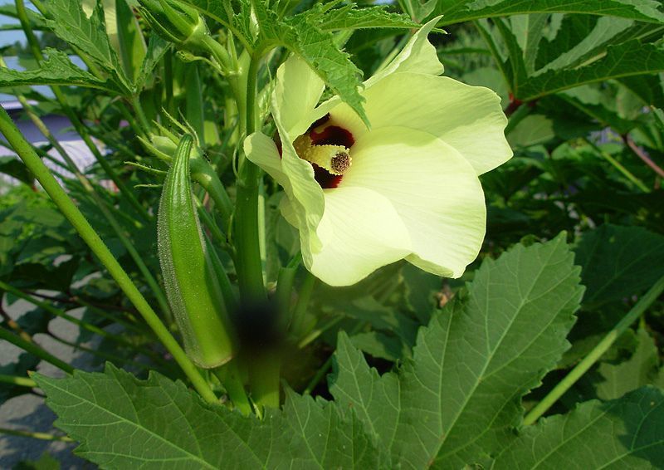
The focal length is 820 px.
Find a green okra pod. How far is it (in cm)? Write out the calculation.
Location: (192, 269)
Endpoints: (180, 139), (210, 367)
Apparent span = sqrt((210 - 180)^2 + (367 - 139)^2) = 230 px
True span: about 8.6 cm
Depth = focal length * true span / apparent span = 820 * 8.6 / 230 = 30.7 cm
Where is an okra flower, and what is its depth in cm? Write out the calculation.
Location: (383, 167)
Endpoints: (254, 162), (510, 154)
Apparent span = sqrt((510 - 254)^2 + (162 - 154)^2) = 256 px
True span: about 8.9 cm
Depth = focal length * true span / apparent span = 820 * 8.9 / 256 = 28.5 cm
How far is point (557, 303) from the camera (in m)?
0.362
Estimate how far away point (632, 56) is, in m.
0.383
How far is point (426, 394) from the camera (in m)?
0.353
